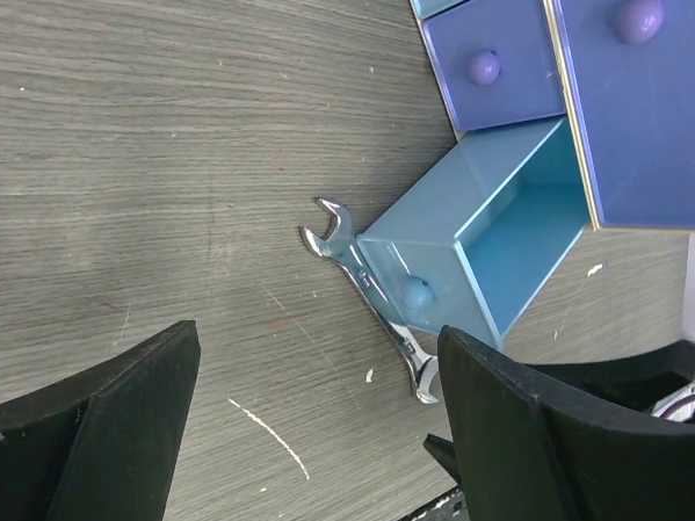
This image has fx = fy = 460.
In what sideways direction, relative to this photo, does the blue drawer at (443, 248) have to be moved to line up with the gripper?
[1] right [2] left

2

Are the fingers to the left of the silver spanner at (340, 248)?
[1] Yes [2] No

1

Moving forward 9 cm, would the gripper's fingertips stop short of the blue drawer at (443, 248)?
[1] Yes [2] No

2

